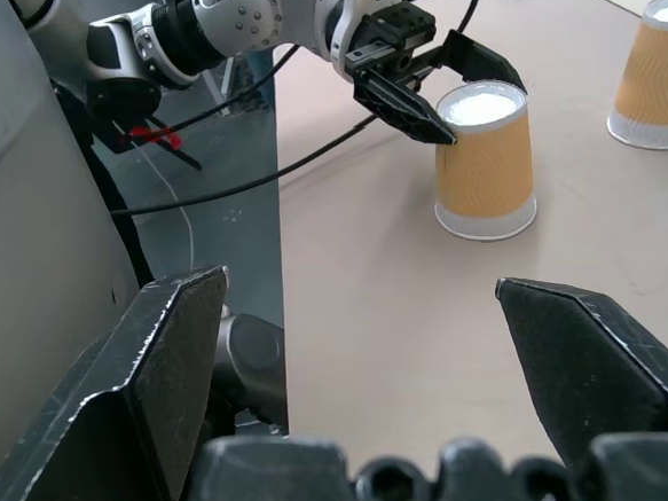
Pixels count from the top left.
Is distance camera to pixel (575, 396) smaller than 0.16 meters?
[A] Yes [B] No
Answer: A
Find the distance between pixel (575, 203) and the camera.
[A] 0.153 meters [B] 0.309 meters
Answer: B
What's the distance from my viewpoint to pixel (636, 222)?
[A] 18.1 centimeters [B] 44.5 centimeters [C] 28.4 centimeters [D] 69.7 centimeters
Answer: C
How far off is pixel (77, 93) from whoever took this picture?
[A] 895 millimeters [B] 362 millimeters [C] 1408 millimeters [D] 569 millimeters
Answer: B
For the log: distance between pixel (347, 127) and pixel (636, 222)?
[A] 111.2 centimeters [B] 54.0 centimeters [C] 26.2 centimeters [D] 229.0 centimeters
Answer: C
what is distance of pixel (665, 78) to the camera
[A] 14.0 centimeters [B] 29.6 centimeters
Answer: B
